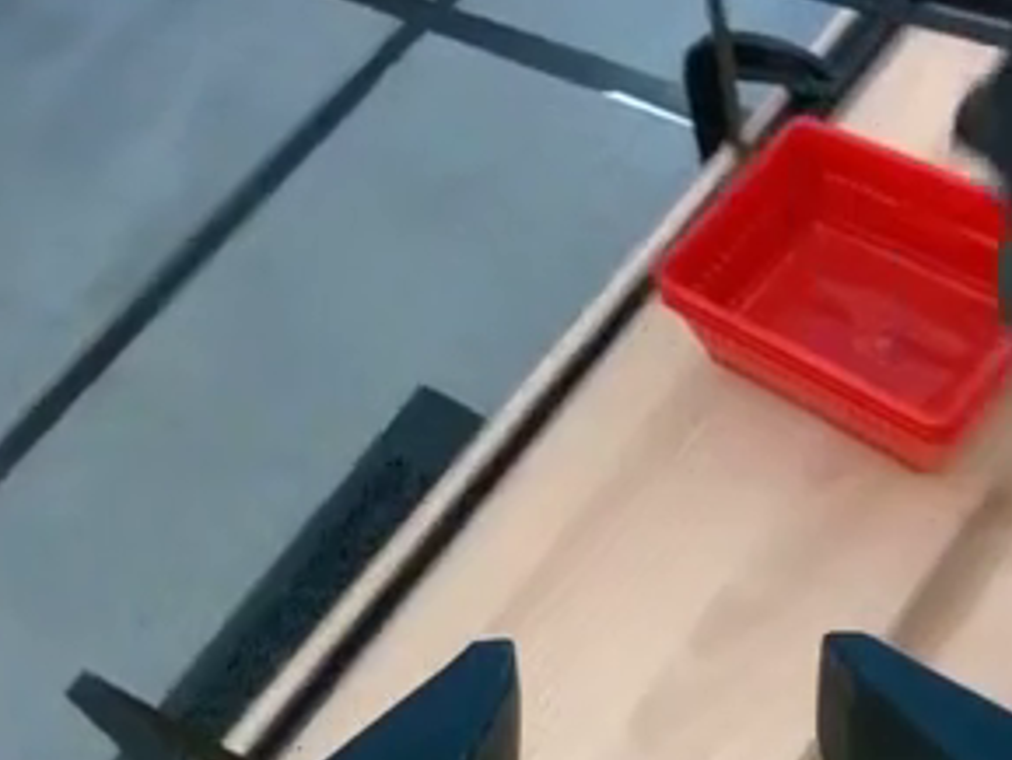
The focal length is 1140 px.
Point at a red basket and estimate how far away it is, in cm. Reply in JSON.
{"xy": [835, 267], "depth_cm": 55.8}
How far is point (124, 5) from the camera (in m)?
2.576
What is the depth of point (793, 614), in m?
0.495
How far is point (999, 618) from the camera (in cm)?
51.6
